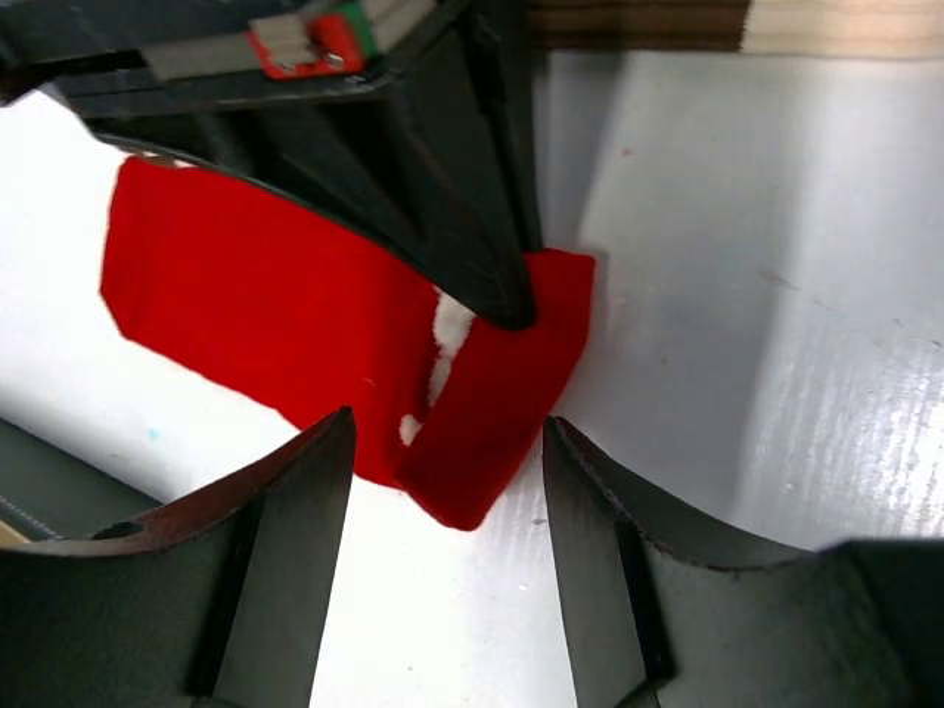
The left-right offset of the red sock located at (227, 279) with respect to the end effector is 9 centimetres to the left.
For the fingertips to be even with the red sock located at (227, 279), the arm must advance 8 centimetres.
